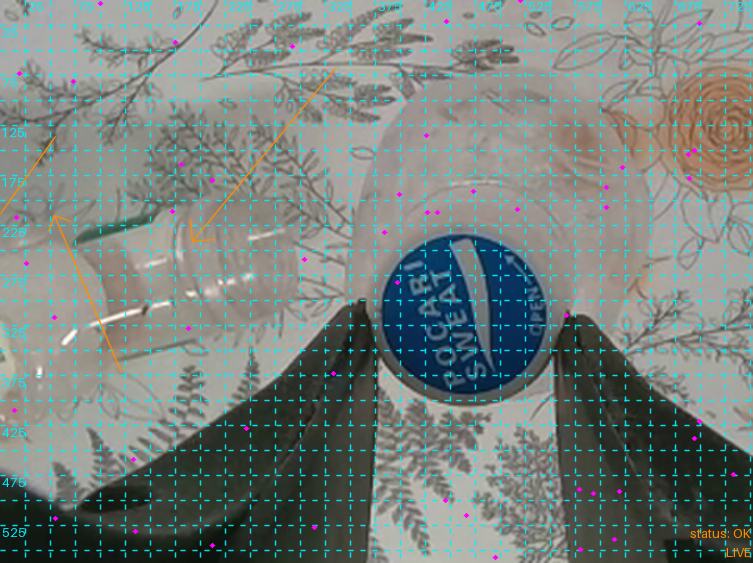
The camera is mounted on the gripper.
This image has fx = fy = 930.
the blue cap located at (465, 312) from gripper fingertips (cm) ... 1.9
